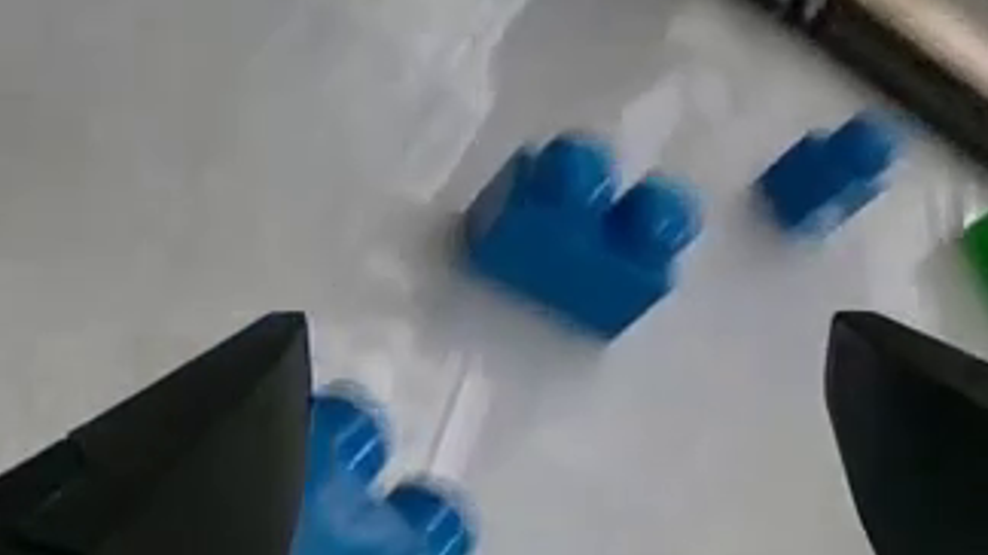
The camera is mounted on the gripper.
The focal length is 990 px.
<question>If something were placed exactly halfway between the small blue two-stud plastic brick near [824, 181] and the blue block near [574, 248], would it appear to the right of the small blue two-stud plastic brick near [824, 181]?</question>
<answer>No</answer>
<question>Should a centred tool travel towards or away from the right side of the frame to grab the small blue two-stud plastic brick near [824, 181]?</question>
<answer>Towards</answer>
